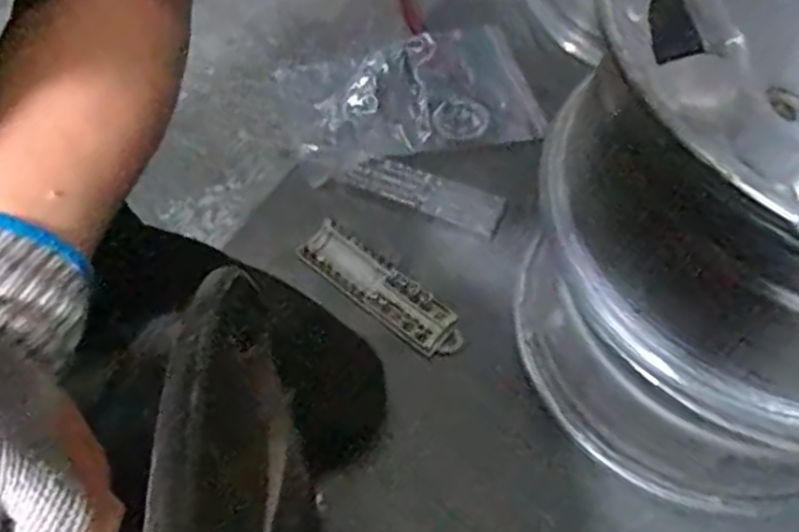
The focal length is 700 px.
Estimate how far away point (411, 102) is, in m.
0.889
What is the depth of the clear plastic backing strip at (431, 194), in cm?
81.1
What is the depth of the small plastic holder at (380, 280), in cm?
76.1
